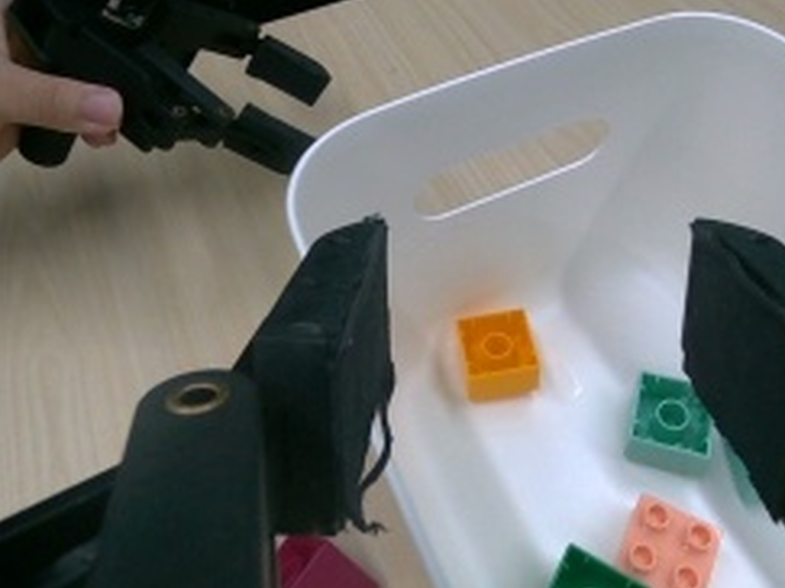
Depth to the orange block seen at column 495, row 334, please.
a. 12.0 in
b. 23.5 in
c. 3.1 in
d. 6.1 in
a.

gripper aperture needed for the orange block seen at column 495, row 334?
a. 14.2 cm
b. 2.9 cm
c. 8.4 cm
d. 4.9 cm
b.

